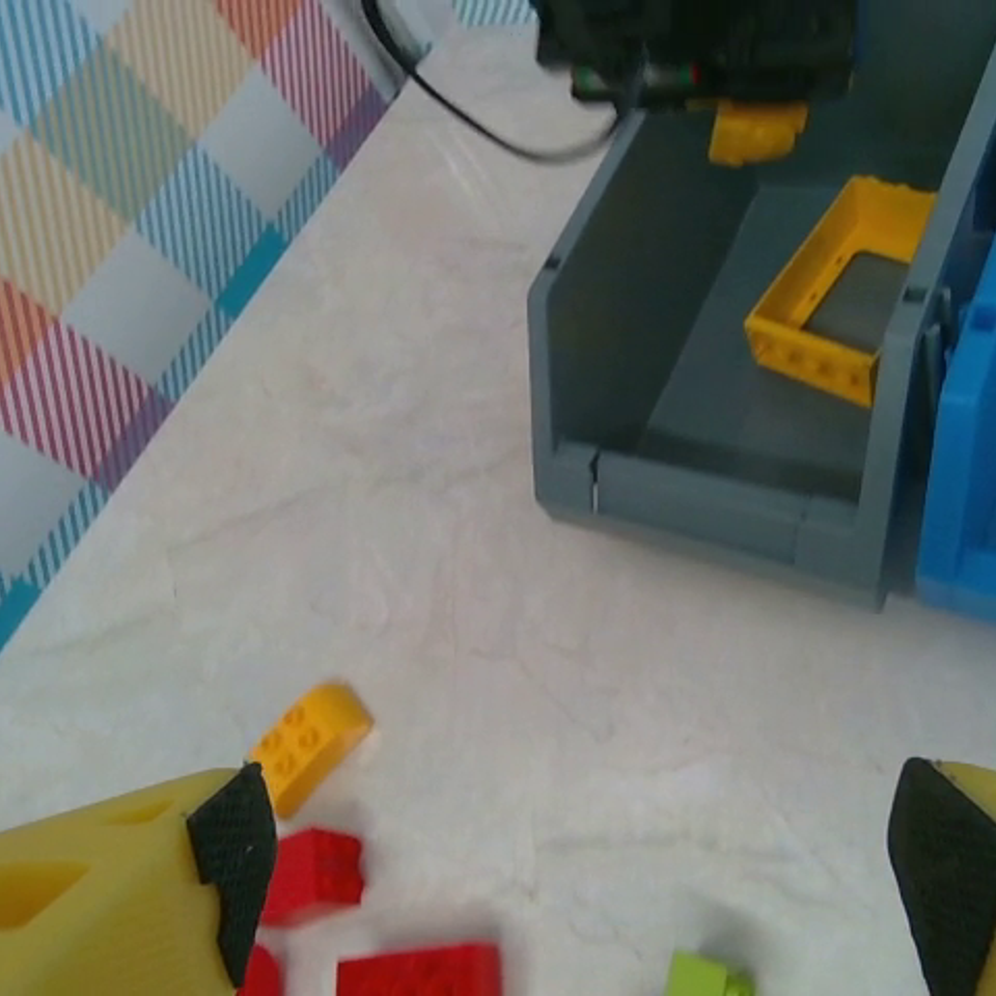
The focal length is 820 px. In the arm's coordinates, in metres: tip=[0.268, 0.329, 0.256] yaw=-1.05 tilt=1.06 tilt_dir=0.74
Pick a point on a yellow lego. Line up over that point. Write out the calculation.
Yellow lego: pixel (308, 743)
Going straight down, the gripper lands at: (833, 945)
Error right in the image ~ -0.225 m
Error up in the image ~ 0.090 m
Image right, in the arm's axes = (cos(yaw), sin(yaw)) = (cos(-1.05), sin(-1.05)) = (0.498, -0.867)
Image up, in the arm's axes = (-sin(yaw), cos(yaw)) = (0.867, 0.498)
Move = error right * image right + error up * image up = -0.225 * (0.498, -0.867) + 0.090 * (0.867, 0.498) = (-0.034, 0.240) m
New position = tip + move = (0.268, 0.329) + (-0.034, 0.240) = (0.234, 0.569) m
Distance to move = sqrt((-0.034)**2 + 0.240**2) = 0.242 m
Lined up before moving (within 0.02 m)? 0.242 >= 0.02, so no
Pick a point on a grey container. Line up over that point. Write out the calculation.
Grey container: pixel (712, 499)
Going straight down, the gripper lands at: (833, 945)
Error right in the image ~ -0.013 m
Error up in the image ~ 0.150 m
Image right, in the arm's axes = (cos(yaw), sin(yaw)) = (cos(-1.05), sin(-1.05)) = (0.498, -0.867)
Image up, in the arm's axes = (-sin(yaw), cos(yaw)) = (0.867, 0.498)
Move = error right * image right + error up * image up = -0.013 * (0.498, -0.867) + 0.150 * (0.867, 0.498) = (0.124, 0.086) m
New position = tip + move = (0.268, 0.329) + (0.124, 0.086) = (0.392, 0.415) m
Distance to move = sqrt(0.124**2 + 0.086**2) = 0.151 m
Lined up before moving (within 0.02 m)? 0.151 >= 0.02, so no
